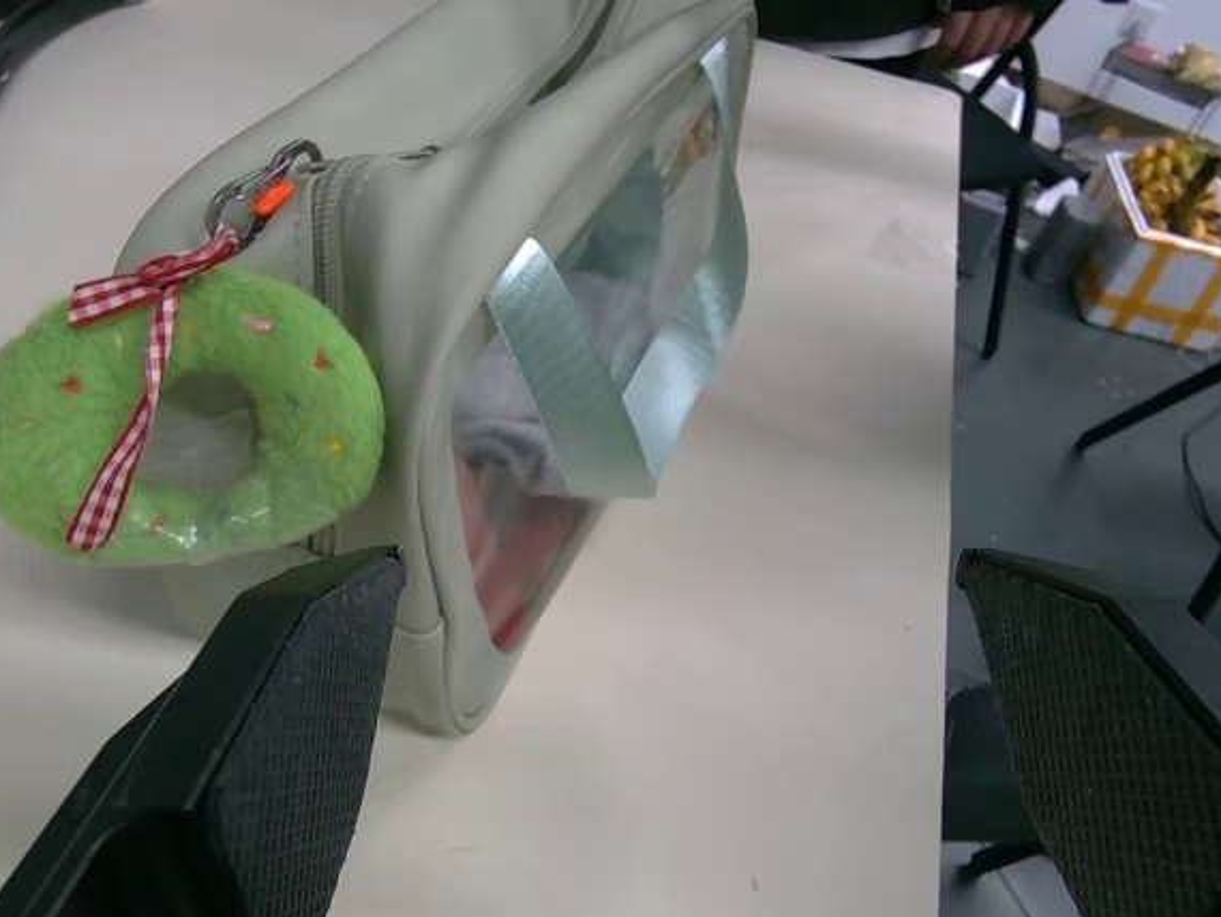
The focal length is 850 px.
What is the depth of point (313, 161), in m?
0.176
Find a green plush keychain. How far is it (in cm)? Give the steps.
Position in the image: (63, 418)
Edges: (118, 276), (221, 556)
Apparent span = sqrt((221 - 118)^2 + (556 - 276)^2) = 298 px
Physical span: about 5.4 cm
Depth = focal length * physical span / apparent span = 850 * 5.4 / 298 = 15.4 cm
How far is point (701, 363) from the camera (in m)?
0.312
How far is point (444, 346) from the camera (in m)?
0.164
